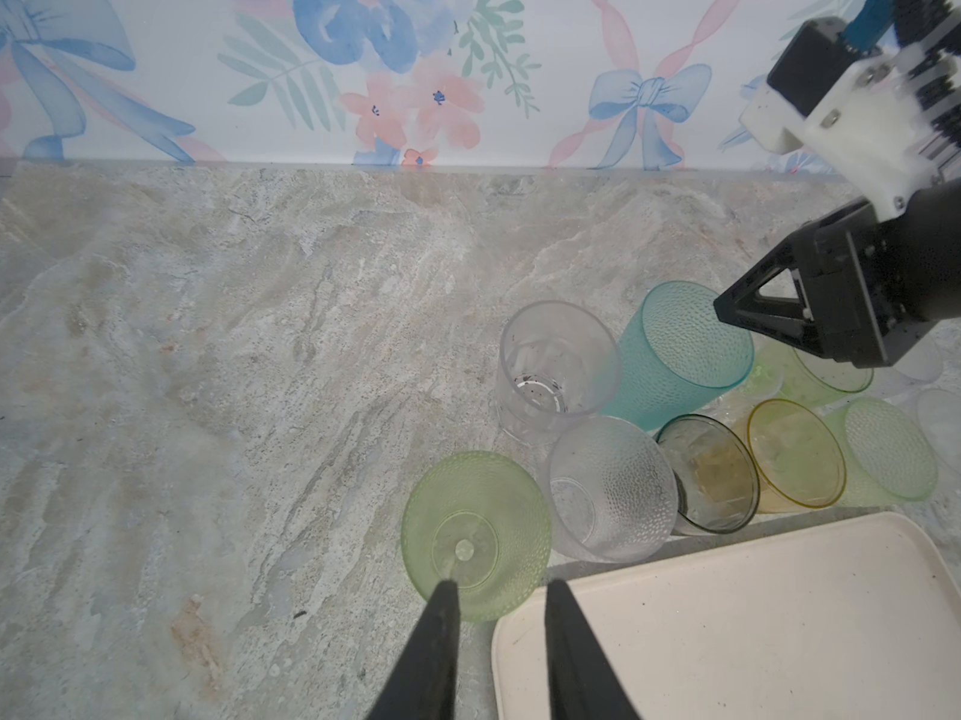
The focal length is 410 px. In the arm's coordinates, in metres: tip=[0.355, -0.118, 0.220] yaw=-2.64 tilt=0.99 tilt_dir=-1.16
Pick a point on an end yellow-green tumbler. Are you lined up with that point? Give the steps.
End yellow-green tumbler: at (475, 536)
Spot straight below the gripper: (467, 609)
Offset right in the image ~ 0.002 m
Offset up in the image ~ 0.031 m
Image right, in the arm's axes = (cos(yaw), sin(yaw)) = (cos(-2.64), sin(-2.64)) = (-0.877, -0.481)
Image up, in the arm's axes = (-sin(yaw), cos(yaw)) = (0.481, -0.877)
Move = offset right * image right + offset up * image up = 0.002 * (-0.877, -0.481) + 0.031 * (0.481, -0.877) = (0.013, -0.028) m
New position = tip + move = (0.355, -0.118) + (0.013, -0.028) = (0.368, -0.146) m
Length of the move = sqrt(0.013**2 + (-0.028)**2) = 0.031 m
Lined up (within 0.02 m)? 0.031 >= 0.02, so no
